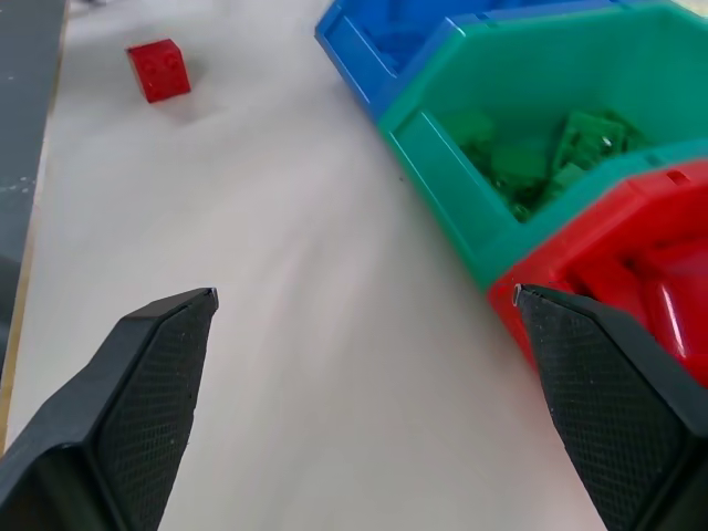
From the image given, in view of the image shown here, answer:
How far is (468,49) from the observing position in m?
0.220

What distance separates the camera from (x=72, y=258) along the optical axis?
223 millimetres

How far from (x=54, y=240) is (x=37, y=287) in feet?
0.099

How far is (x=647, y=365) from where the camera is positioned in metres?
0.065

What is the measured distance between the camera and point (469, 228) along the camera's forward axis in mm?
196

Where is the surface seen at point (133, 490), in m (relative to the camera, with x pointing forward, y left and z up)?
(0.062, 0.031, -0.033)

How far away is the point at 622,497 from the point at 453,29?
0.712 feet

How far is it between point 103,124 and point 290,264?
0.185 metres

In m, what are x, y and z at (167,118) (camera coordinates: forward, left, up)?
(0.304, 0.126, 0.102)

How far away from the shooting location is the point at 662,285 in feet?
0.521

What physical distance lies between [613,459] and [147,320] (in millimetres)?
79

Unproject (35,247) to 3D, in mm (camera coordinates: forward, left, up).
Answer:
(227, 163, 9)

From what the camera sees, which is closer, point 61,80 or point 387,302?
point 387,302

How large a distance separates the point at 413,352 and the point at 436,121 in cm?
11.6

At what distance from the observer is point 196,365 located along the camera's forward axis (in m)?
0.088

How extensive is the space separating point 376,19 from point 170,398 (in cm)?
31.7

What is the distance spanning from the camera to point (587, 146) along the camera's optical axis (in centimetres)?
24.4

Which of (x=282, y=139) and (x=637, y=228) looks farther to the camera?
(x=282, y=139)

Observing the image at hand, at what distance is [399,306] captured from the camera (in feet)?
0.678

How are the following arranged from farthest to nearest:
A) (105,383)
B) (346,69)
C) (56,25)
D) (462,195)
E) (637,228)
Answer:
(56,25), (346,69), (462,195), (637,228), (105,383)

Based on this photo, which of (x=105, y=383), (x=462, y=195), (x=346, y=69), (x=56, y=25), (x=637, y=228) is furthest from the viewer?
(x=56, y=25)

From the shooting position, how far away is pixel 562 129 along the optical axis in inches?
10.85

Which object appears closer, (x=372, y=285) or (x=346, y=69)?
(x=372, y=285)
